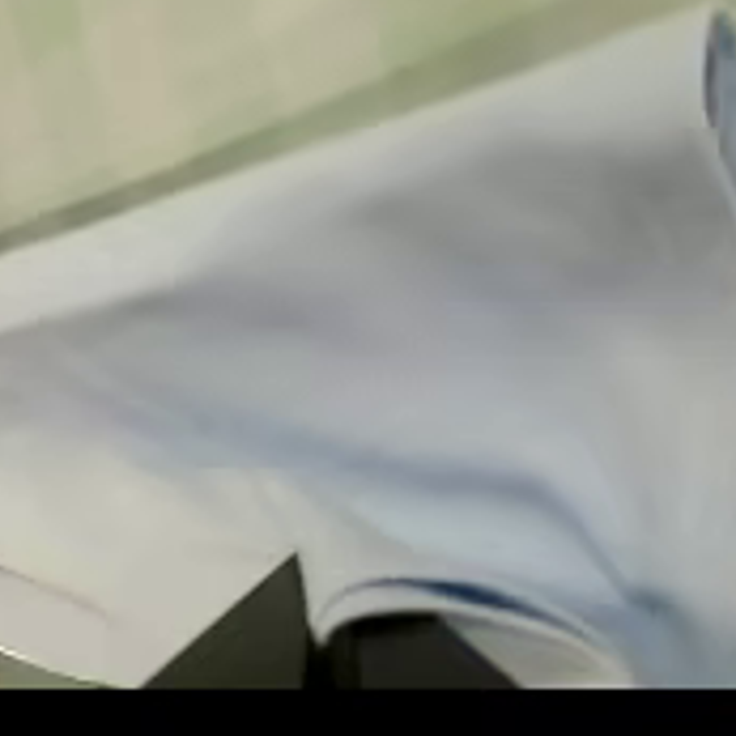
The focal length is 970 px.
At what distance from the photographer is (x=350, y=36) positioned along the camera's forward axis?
23.8 centimetres

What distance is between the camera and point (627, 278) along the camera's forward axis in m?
0.206

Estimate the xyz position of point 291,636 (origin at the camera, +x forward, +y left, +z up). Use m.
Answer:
(0.148, 0.012, -0.041)

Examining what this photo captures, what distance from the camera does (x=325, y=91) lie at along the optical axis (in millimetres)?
247

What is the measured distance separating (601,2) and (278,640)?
0.443 feet

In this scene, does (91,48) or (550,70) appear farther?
(91,48)

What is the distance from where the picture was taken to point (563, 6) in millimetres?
199

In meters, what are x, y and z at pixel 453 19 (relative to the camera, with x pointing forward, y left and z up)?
(0.218, -0.019, 0.077)

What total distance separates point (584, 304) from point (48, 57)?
0.679 ft

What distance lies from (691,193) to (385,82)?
81mm

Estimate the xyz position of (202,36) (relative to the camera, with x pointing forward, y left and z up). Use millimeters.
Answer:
(270, 46, 92)

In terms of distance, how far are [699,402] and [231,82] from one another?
0.492ft

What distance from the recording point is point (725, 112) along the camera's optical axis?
0.183 metres

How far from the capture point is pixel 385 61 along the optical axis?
233mm

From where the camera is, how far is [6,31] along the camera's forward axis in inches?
13.04

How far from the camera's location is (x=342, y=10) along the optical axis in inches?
9.30

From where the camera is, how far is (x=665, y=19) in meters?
0.187

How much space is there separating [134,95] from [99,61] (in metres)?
0.018

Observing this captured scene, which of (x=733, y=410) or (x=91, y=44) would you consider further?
(x=91, y=44)

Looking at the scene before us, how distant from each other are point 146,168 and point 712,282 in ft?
0.584

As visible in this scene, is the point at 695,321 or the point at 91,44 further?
the point at 91,44
